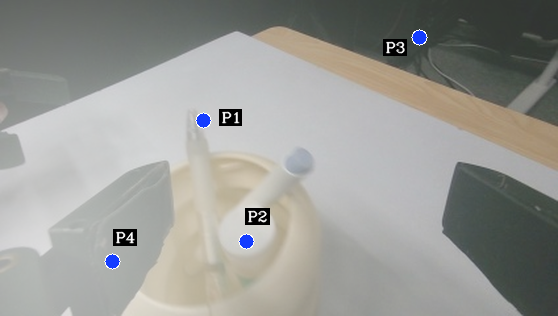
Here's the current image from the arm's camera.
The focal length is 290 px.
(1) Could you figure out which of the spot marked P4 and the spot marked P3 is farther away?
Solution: spot marked P3
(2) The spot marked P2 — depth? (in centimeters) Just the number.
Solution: 12.3
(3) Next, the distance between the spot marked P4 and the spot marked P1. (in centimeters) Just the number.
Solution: 29.8
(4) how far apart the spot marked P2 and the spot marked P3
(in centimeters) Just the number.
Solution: 173.2
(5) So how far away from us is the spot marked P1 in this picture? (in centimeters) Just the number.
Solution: 34.6
